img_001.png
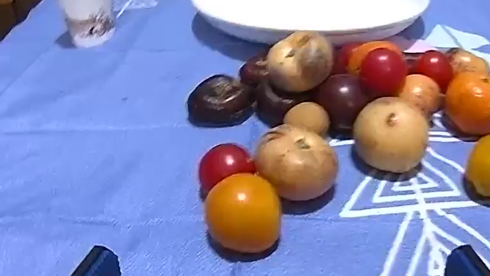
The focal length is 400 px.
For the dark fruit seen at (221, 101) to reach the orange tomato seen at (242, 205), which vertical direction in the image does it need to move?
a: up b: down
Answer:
b
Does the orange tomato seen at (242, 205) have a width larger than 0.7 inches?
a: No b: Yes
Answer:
b
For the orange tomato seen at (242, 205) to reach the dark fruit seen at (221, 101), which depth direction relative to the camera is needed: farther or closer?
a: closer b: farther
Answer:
b
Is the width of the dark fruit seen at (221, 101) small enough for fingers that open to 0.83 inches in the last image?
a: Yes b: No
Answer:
b
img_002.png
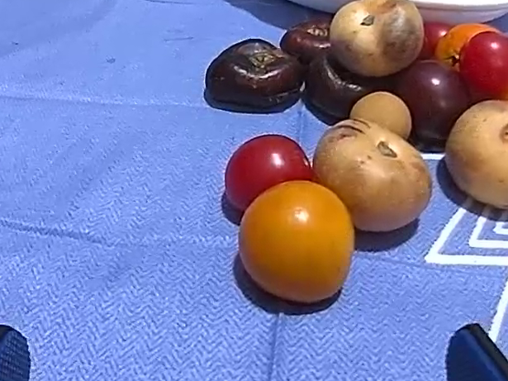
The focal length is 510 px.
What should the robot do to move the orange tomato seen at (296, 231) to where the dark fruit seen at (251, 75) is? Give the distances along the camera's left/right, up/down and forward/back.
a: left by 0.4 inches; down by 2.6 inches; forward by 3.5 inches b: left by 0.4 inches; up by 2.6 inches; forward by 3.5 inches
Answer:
b
